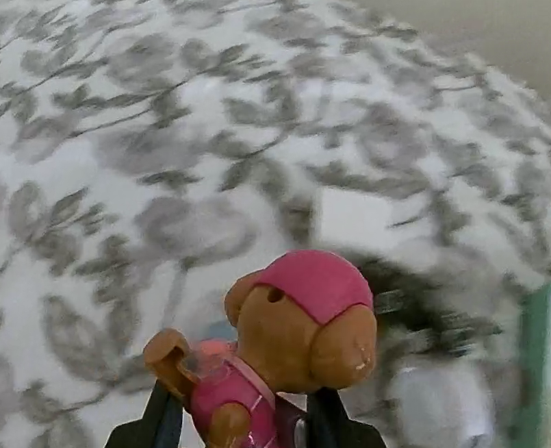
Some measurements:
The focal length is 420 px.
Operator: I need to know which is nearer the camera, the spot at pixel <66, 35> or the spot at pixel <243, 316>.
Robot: The spot at pixel <243, 316> is the nearer one.
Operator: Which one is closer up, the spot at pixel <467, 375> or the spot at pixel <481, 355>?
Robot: Going with the spot at pixel <467, 375>.
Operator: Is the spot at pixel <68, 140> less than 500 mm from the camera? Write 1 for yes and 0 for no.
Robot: 1
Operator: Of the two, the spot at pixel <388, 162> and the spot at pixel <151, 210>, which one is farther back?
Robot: That's the spot at pixel <388, 162>.
